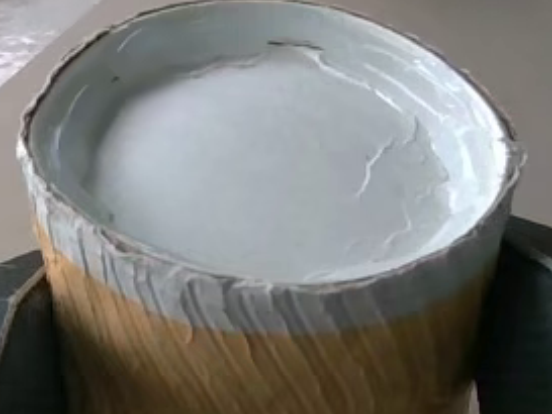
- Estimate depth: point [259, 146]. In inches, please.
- I'd say 4 in.
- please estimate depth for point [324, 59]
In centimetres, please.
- Depth: 11 cm.
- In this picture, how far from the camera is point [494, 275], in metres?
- 0.10 m from the camera.
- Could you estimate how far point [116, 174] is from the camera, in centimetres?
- 9 cm.
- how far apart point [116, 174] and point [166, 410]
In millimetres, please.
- Roughly 27 mm in a straight line.
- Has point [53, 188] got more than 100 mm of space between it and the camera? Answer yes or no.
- No
